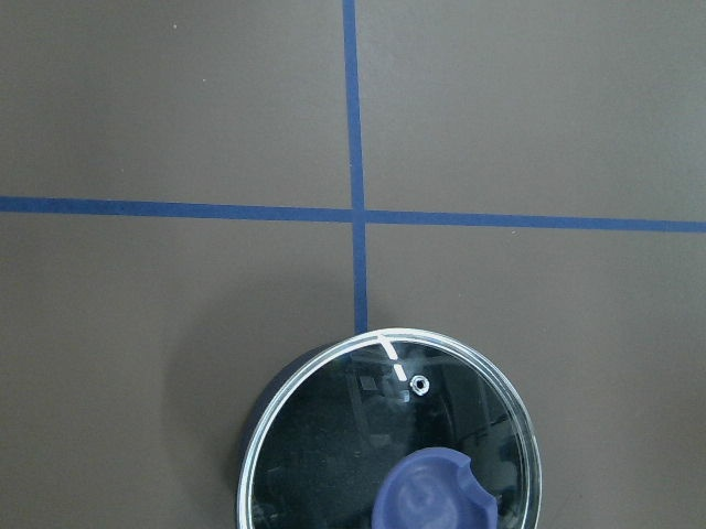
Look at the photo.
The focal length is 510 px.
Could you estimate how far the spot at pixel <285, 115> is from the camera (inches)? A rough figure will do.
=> About 15 inches.
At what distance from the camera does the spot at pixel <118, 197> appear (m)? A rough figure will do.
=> It's 0.34 metres away.
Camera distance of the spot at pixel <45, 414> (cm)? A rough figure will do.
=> The camera is 32 centimetres from the spot at pixel <45, 414>.
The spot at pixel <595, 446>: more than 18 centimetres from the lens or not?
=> yep
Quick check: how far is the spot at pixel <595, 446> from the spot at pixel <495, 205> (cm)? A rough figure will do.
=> Close to 21 centimetres.
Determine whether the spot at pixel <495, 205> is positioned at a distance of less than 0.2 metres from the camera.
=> nope
